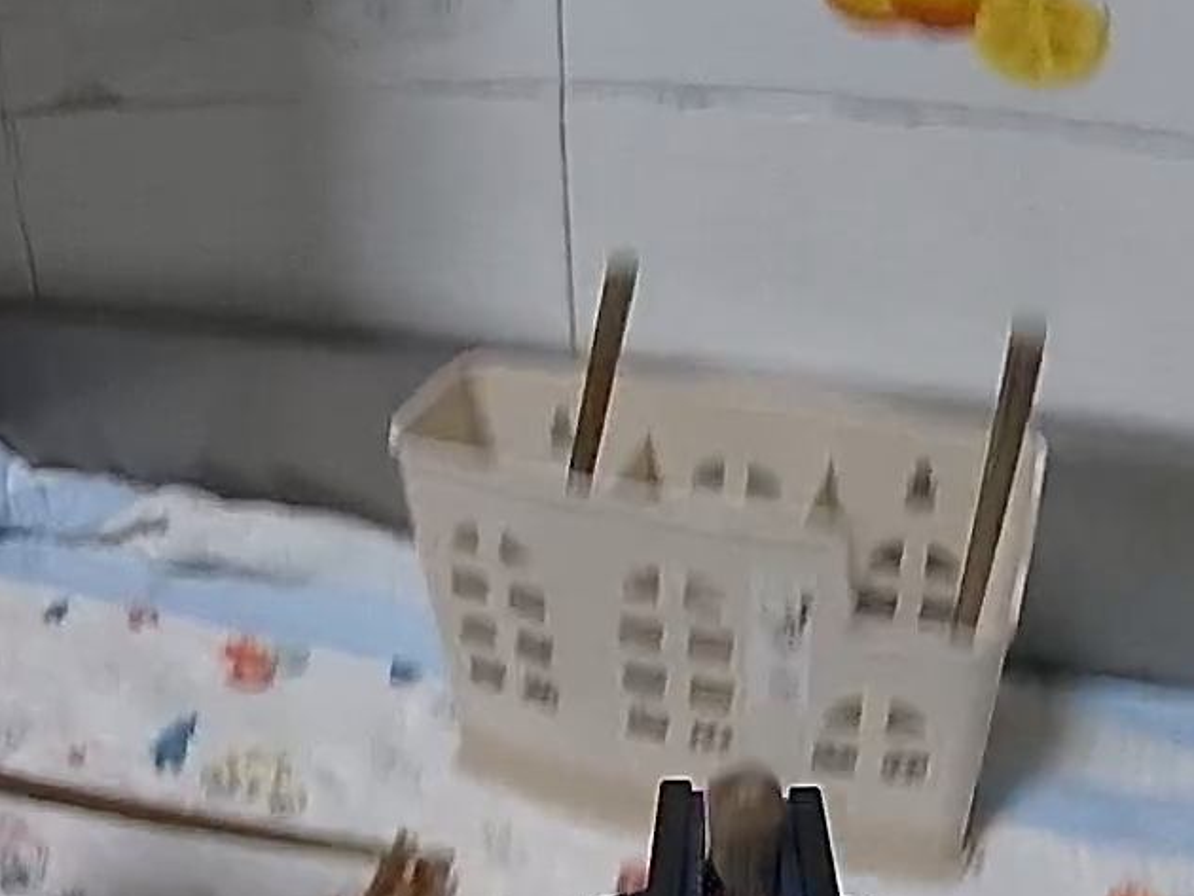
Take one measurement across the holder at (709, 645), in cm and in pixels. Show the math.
True size ≈ 18.8 cm
Edges: (422, 559), (1002, 655)
Apparent size = √((1002 - 422)² + (655 - 559)²) = 588 px
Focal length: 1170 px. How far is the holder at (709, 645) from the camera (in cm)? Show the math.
Depth = focal length · true size / apparent size = 1170 · 18.8 / 588 = 37.4 cm
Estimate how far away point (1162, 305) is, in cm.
40.2
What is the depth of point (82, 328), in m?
0.53
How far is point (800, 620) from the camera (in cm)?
33.6
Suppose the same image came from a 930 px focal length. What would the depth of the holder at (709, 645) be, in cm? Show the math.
Depth = focal length · true size / apparent size = 930 · 18.8 / 588 = 29.7 cm
